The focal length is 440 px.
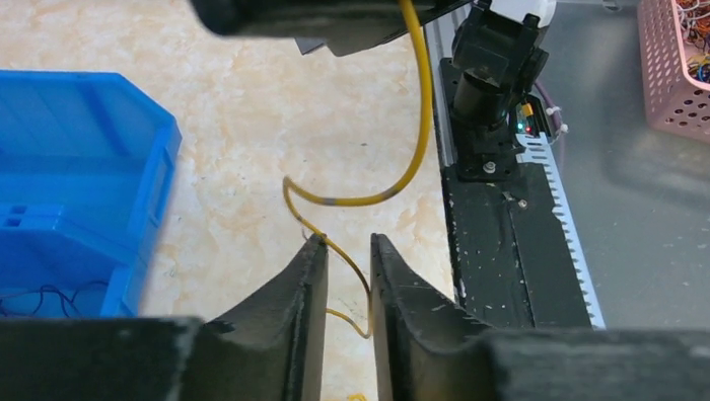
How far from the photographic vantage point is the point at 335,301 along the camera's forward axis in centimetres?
40.6

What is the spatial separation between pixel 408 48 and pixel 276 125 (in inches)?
8.88

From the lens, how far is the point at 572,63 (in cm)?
60.5

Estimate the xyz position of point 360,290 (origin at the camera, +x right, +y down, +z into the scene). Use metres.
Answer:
(0.005, 0.084, 0.413)

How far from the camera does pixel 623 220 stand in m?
0.468

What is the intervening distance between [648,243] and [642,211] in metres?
0.040

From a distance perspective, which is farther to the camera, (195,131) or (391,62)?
(391,62)

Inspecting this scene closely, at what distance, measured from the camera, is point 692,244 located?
1.495ft

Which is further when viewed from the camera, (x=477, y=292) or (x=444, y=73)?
(x=444, y=73)

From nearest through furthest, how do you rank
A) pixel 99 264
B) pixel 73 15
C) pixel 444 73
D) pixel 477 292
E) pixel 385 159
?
pixel 99 264, pixel 477 292, pixel 385 159, pixel 444 73, pixel 73 15

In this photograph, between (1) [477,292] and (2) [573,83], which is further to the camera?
(2) [573,83]

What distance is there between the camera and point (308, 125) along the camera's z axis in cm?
51.9

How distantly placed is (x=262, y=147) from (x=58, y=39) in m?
0.344

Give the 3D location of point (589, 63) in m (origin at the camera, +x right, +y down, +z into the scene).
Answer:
(0.327, -0.192, 0.607)

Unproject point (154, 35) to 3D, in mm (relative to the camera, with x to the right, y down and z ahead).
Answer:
(-277, -227, 590)

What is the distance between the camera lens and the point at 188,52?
1.886 ft

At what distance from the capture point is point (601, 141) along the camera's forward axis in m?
0.528

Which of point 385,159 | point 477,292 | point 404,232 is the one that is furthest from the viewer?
point 385,159

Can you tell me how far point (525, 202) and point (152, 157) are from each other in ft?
1.250

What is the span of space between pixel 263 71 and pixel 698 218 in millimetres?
532

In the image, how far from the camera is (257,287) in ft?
1.338

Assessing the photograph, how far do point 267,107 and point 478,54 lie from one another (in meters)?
0.254

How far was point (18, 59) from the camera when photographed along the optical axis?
0.550 meters
